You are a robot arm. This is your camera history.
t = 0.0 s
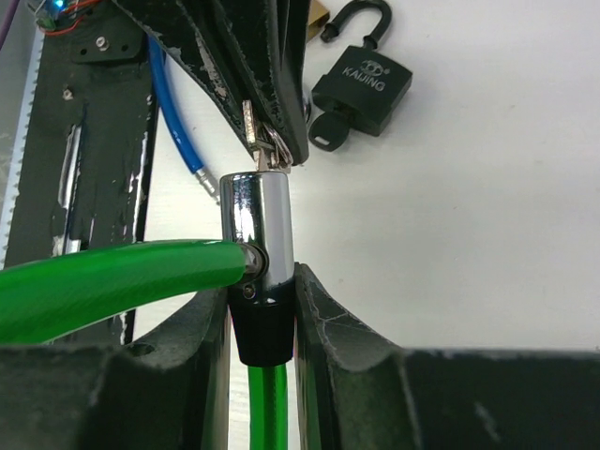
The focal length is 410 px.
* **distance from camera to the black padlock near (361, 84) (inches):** 11.1
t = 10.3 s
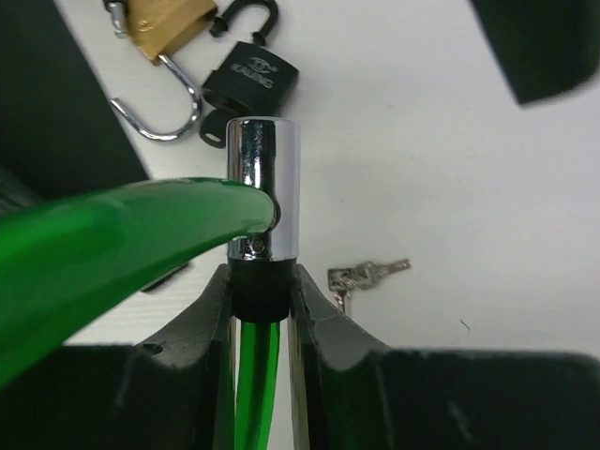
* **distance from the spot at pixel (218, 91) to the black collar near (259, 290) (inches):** 7.8
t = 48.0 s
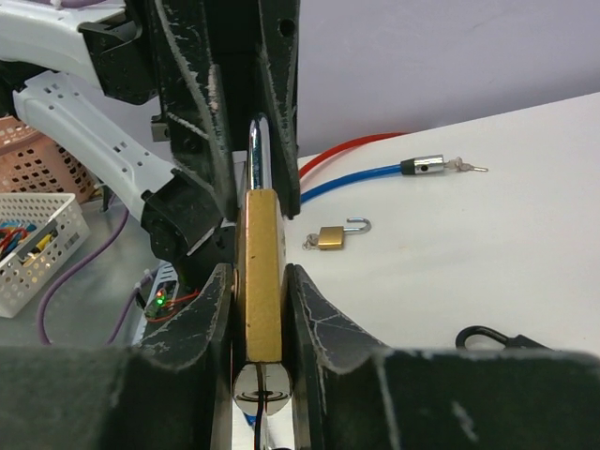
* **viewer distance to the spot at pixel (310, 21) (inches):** 25.2
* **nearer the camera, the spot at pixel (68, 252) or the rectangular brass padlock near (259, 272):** rectangular brass padlock near (259, 272)
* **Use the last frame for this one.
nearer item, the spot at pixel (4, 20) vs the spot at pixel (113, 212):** spot at pixel (4, 20)
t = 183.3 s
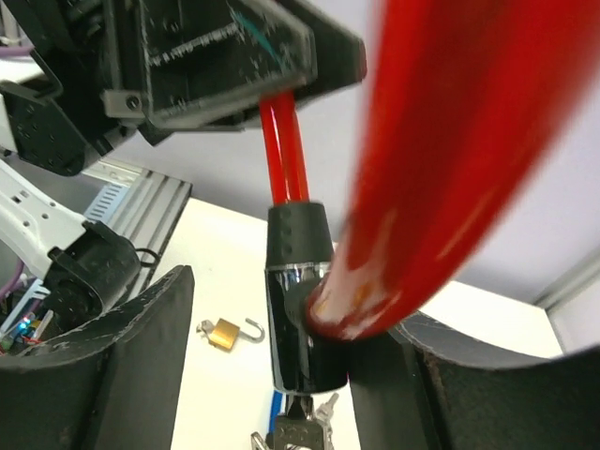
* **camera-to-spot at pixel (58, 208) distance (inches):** 15.6
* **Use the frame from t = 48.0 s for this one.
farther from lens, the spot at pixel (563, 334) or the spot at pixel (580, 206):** spot at pixel (580, 206)
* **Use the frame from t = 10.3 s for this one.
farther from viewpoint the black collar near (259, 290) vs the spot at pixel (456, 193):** spot at pixel (456, 193)
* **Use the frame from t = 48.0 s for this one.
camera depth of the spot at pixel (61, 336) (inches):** 20.2
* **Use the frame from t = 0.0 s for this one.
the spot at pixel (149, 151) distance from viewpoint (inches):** 12.7
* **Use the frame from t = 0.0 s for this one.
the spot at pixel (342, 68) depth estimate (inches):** 11.4
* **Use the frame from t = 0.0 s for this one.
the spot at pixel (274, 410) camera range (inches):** 4.8
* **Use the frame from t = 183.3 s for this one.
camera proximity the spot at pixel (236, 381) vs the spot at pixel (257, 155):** spot at pixel (236, 381)
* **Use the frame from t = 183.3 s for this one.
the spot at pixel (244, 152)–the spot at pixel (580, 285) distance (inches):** 25.6
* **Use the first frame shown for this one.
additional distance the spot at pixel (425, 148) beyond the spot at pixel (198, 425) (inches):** 8.9
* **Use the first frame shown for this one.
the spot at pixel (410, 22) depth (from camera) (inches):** 12.4
